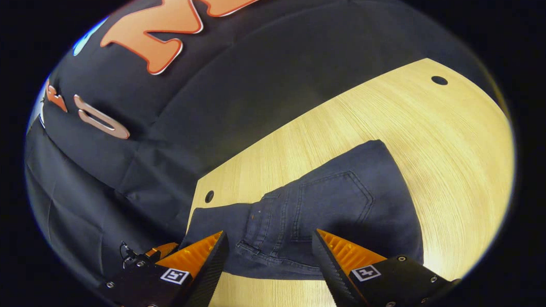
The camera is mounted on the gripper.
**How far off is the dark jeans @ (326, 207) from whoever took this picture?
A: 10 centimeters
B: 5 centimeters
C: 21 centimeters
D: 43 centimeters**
C

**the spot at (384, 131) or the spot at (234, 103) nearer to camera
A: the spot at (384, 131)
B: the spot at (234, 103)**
A

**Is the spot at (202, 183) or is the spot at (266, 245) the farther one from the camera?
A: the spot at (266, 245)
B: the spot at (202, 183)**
B

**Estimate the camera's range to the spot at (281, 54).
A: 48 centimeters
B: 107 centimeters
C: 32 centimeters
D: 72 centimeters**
C

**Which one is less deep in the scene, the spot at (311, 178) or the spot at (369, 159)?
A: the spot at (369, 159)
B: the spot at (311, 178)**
A

